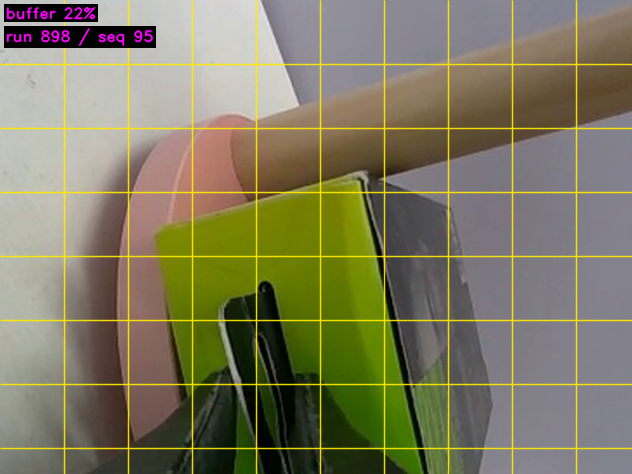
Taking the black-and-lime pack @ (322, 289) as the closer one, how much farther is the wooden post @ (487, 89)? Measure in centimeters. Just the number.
5.8
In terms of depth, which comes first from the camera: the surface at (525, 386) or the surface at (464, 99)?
surface at (464, 99)
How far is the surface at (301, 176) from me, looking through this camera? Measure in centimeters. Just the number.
22.5
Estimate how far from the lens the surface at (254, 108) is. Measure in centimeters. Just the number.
34.6
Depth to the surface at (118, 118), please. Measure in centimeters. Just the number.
22.2
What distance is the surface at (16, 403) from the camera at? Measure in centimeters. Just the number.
14.9
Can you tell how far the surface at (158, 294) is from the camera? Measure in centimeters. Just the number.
16.7
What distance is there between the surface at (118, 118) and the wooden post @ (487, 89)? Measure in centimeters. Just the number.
11.4
